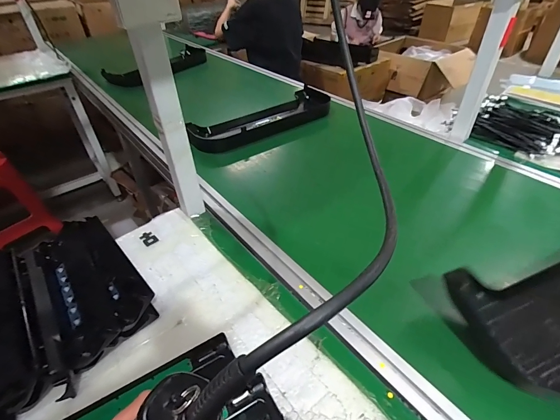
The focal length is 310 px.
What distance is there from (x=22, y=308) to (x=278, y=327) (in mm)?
350

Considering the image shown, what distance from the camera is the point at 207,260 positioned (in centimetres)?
57.0

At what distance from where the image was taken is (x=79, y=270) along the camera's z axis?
0.497 meters

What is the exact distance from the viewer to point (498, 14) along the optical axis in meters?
0.702

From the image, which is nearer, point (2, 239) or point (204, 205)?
point (204, 205)

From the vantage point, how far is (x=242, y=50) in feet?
6.102

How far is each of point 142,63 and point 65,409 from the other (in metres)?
0.476

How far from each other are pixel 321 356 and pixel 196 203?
1.288 ft

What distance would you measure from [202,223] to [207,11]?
6.813 ft

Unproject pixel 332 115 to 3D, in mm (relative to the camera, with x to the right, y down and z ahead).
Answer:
(179, -321, 1060)

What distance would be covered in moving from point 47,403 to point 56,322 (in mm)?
95

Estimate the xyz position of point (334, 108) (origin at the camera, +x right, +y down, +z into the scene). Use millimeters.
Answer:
(186, -349, 1076)

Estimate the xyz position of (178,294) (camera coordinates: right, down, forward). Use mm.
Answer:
(-168, 141, 519)

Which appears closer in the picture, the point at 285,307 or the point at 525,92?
the point at 285,307

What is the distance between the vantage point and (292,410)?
385mm

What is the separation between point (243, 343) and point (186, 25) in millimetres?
2245

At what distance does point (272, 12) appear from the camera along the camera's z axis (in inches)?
67.25

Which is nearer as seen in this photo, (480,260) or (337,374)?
(337,374)

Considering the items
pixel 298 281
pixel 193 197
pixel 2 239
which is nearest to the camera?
pixel 298 281

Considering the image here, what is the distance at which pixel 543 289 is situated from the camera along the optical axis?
46.7 cm

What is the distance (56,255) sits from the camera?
1.695ft

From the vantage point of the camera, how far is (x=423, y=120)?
4.179 ft

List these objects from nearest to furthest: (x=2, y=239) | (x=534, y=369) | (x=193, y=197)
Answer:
(x=534, y=369), (x=193, y=197), (x=2, y=239)
